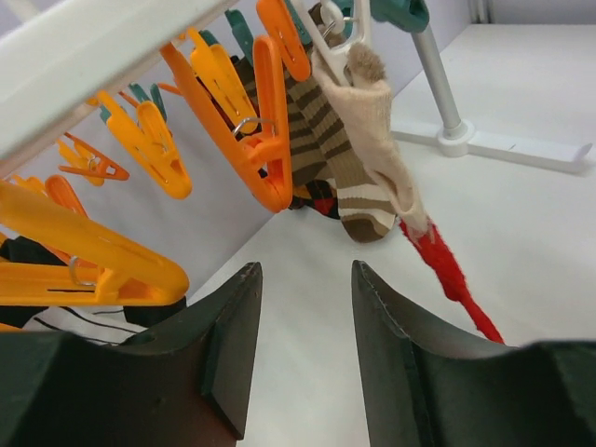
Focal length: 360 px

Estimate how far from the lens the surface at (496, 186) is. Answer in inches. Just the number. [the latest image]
19.5
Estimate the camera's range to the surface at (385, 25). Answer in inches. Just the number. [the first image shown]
25.8
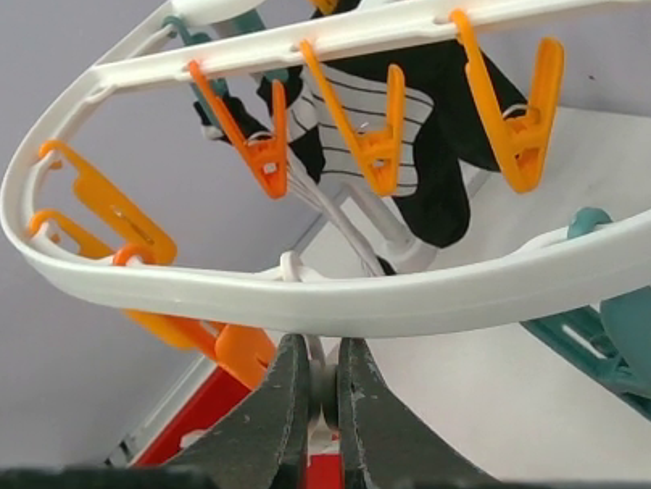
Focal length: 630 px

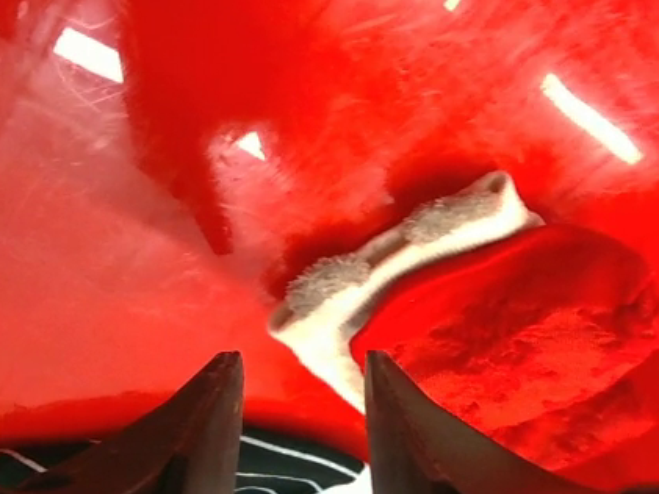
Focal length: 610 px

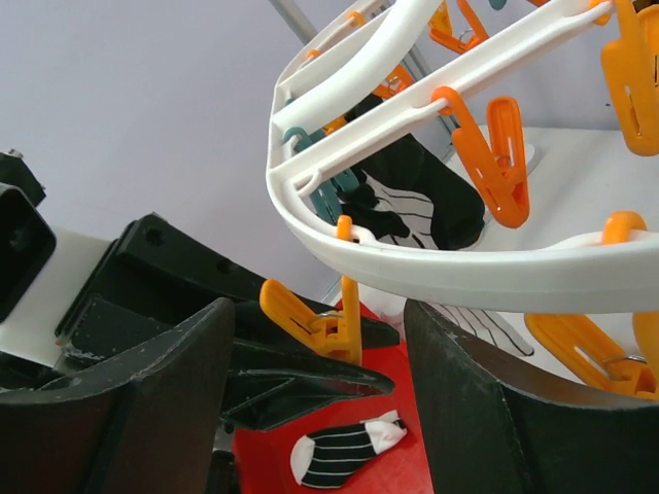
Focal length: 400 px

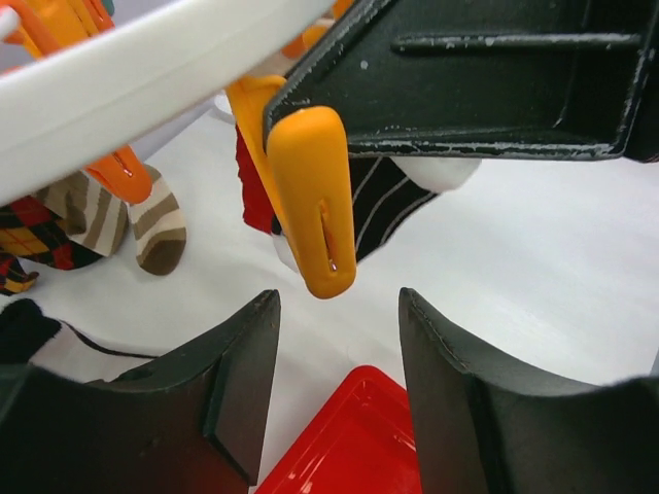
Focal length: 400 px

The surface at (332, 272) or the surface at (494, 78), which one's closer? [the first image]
surface at (332, 272)
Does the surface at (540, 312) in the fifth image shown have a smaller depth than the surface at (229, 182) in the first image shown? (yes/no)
Yes
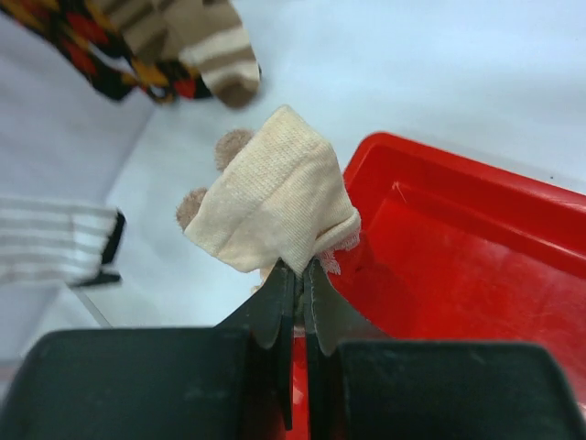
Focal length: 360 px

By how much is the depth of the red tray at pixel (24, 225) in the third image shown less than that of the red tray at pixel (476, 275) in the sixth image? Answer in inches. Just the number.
7.2
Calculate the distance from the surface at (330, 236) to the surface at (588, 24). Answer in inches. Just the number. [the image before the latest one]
3.1
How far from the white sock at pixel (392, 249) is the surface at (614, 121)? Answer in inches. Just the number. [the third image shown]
2.4
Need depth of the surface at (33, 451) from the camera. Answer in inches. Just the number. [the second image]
32.2
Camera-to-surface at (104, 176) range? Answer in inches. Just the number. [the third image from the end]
24.8
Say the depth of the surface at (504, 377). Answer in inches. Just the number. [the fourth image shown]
3.1
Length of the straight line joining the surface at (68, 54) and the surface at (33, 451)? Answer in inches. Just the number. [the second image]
19.6
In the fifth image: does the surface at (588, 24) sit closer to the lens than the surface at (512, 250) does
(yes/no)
Yes
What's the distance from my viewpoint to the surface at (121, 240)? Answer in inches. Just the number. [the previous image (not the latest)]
21.6
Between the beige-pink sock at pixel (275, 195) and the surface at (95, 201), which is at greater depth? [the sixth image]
surface at (95, 201)
